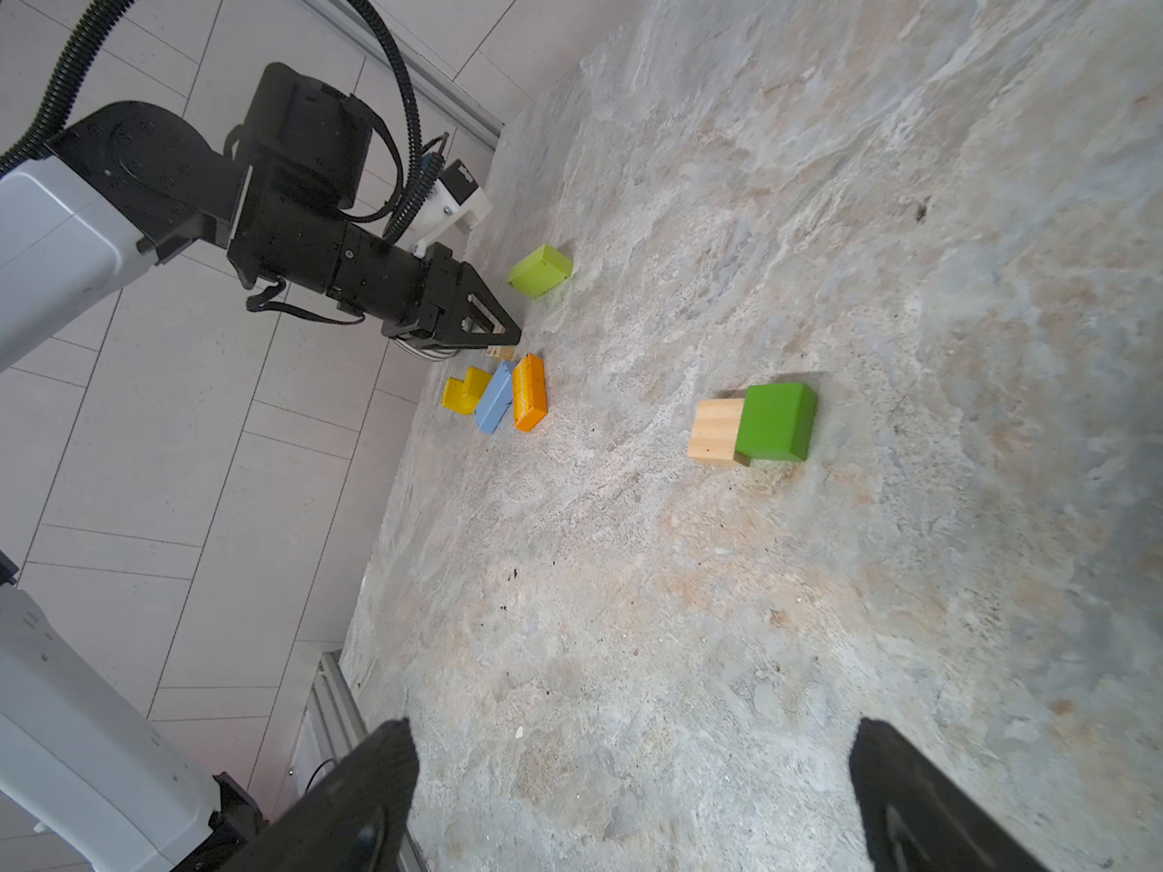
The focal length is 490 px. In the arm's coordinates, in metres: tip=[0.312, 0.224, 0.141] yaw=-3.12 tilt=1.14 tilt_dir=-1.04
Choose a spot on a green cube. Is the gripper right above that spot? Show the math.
Green cube: at (778, 407)
Spot straight below the gripper: (882, 735)
Offset right in the image ≈ -0.010 m
Offset up in the image ≈ 0.123 m
Image right, in the arm's axes = (cos(yaw), sin(yaw)) = (cos(-3.12), sin(-3.12)) = (-1.000, -0.022)
Image up, in the arm's axes = (-sin(yaw), cos(yaw)) = (0.022, -1.000)
Move = offset right × image right + offset up × image up = -0.010 × (-1.000, -0.022) + 0.123 × (0.022, -1.000) = (0.013, -0.123) m
Goal = tip + move = (0.312, 0.224) + (0.013, -0.123) = (0.325, 0.101) m
Length of the move = √(0.013² + (-0.123)²) = 0.124 m
Lined up (within 0.02 m)? 0.124 ≥ 0.02, so no
